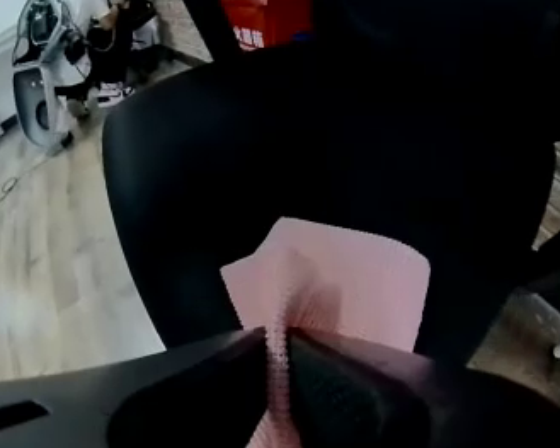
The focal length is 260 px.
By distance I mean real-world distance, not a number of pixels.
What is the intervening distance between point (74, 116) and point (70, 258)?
119.6cm

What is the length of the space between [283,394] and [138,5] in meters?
2.24

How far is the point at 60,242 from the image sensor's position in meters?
0.78

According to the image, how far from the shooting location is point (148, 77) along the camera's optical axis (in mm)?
1627

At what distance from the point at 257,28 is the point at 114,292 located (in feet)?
2.74

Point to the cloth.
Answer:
(341, 273)

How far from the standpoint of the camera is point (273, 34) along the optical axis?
0.54 m

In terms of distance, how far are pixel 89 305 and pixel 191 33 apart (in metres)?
1.59

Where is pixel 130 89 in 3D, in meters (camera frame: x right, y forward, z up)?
(-1.027, 1.454, 0.903)

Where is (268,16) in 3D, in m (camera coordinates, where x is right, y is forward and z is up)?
(-0.027, 0.498, 0.493)

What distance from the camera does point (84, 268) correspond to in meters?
0.72

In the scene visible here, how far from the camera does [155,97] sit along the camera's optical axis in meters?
0.31

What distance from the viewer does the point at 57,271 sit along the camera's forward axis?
713 millimetres

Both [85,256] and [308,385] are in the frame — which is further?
[85,256]

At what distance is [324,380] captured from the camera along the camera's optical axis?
0.273 ft

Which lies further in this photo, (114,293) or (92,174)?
(92,174)

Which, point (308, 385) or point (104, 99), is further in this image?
point (104, 99)

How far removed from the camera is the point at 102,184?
94.5cm

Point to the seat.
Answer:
[273, 162]
